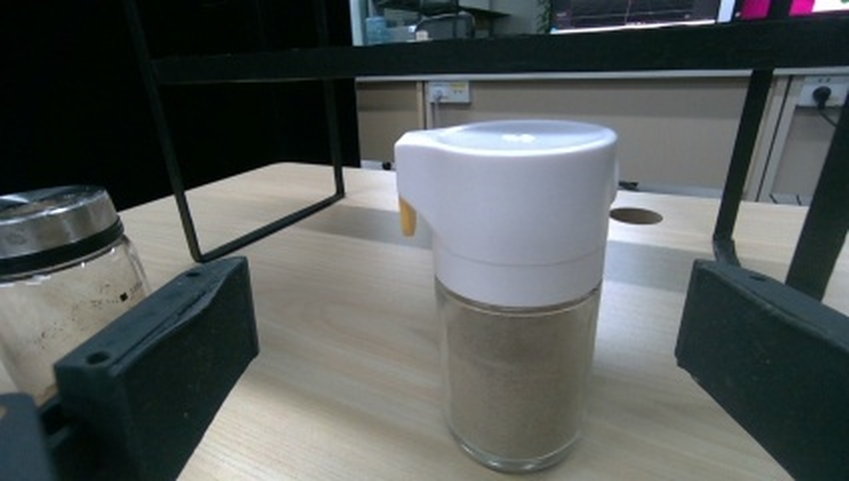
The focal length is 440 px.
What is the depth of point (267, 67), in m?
0.257
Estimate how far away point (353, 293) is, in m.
0.307
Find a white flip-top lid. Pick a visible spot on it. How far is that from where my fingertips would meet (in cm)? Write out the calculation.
Where the fingertips would meet: at (458, 274), depth ≈ 11.2 cm
White flip-top lid: at (507, 181), depth ≈ 11.8 cm
Forward = object depth - fingertip depth = 11.8 - 11.2 = 0.6 cm
Right of the fingertips ≈ 1.4 cm
Down from the fingertips ≈ -2.5 cm
Distance = √(forward² + right² + down²) = √(0.6² + 1.4² + (-2.5)²) = 2.9 cm
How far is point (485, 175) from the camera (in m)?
0.119
